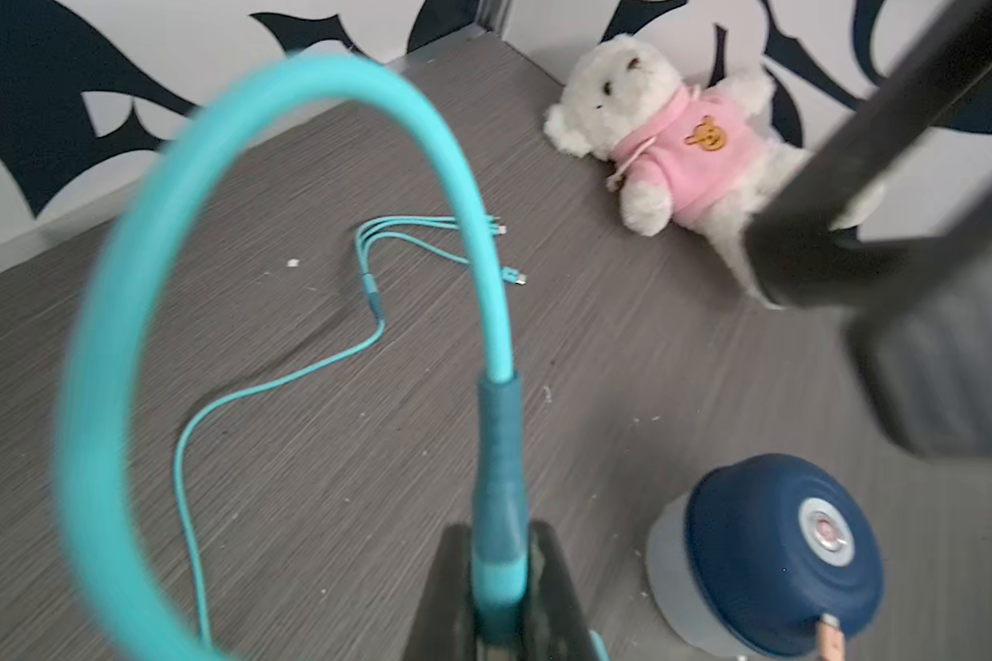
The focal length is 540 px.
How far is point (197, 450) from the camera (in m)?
0.313
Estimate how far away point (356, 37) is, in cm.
55.2
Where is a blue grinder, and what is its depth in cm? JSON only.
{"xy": [778, 556], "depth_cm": 26.0}
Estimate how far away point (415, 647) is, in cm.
6.7
